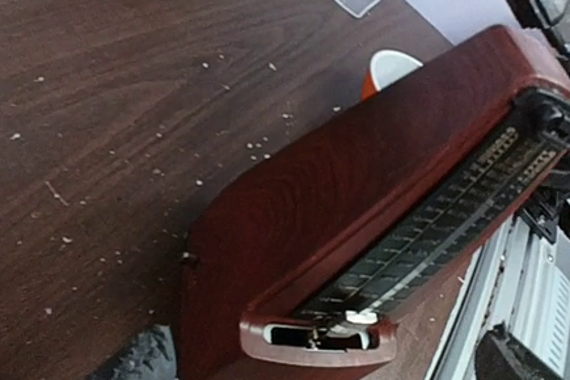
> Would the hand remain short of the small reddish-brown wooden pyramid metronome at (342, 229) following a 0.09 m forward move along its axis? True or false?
False
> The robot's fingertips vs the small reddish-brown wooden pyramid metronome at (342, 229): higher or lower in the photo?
Lower
